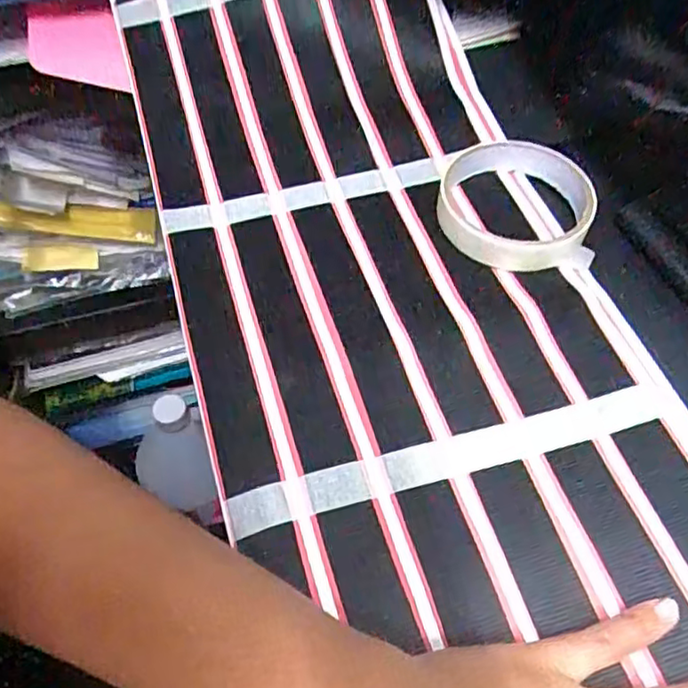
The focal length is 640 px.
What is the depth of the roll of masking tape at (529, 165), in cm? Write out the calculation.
Edge pixels: (436, 205), (597, 205)
True size ≈ 9.1 cm
Apparent size = 597 - 436 = 161 px
Depth = focal length * true size / apparent size = 640 * 9.1 / 161 = 36.2 cm
